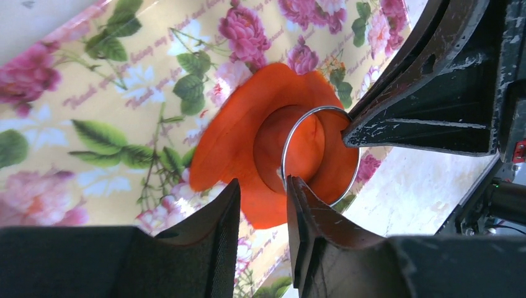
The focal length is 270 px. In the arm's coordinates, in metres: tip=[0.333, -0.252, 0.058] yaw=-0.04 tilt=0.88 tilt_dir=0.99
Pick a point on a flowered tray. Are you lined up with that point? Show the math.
Flowered tray: at (117, 88)
Going straight down, the gripper lands at: (239, 171)
Gap right in the picture ≈ -0.068 m
Gap up in the picture ≈ 0.051 m
Picture right, in the arm's axes = (cos(yaw), sin(yaw)) = (cos(-0.04), sin(-0.04)) = (0.999, -0.040)
Picture up, in the arm's axes = (-sin(yaw), cos(yaw)) = (0.040, 0.999)
Move = gap right × picture right + gap up × picture up = -0.068 × (0.999, -0.040) + 0.051 × (0.040, 0.999) = (-0.066, 0.054) m
Target = tip + move = (0.333, -0.252) + (-0.066, 0.054) = (0.267, -0.198) m
Length of the move = √((-0.066)² + 0.054²) = 0.085 m
Lined up (within 0.02 m)? 0.085 ≥ 0.02, so no
